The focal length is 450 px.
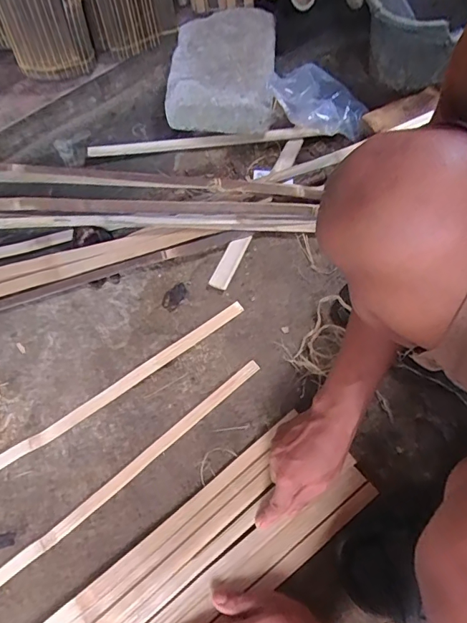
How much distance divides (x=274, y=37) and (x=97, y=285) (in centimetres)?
62.5

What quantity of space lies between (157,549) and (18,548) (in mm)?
176

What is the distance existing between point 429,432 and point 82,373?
0.499 meters

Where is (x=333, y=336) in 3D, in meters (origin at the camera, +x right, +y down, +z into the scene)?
(0.152, 0.038, 0.677)

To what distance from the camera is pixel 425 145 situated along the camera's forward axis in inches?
10.03

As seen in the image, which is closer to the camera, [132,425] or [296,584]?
[296,584]

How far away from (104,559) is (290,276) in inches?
19.00

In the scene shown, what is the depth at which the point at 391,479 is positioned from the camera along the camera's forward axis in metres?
0.590

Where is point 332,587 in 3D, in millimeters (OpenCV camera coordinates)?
(118, 327, 527)

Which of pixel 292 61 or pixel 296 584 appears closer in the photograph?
pixel 296 584

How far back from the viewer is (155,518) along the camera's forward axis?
567 millimetres

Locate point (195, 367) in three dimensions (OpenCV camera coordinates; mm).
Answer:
(-57, 84, 662)

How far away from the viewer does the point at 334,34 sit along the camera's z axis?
39.90 inches

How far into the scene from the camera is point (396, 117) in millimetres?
830

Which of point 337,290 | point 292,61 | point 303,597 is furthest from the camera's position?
point 292,61

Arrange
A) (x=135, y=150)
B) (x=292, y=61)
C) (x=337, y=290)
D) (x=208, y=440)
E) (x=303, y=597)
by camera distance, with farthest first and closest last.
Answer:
(x=292, y=61), (x=135, y=150), (x=337, y=290), (x=208, y=440), (x=303, y=597)

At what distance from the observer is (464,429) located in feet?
2.015

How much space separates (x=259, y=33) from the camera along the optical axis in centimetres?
89.4

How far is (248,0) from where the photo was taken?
935 mm

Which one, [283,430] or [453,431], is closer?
[283,430]

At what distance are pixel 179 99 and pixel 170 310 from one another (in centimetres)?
39.4

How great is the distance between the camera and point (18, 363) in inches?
25.87

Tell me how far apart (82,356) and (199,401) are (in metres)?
0.188
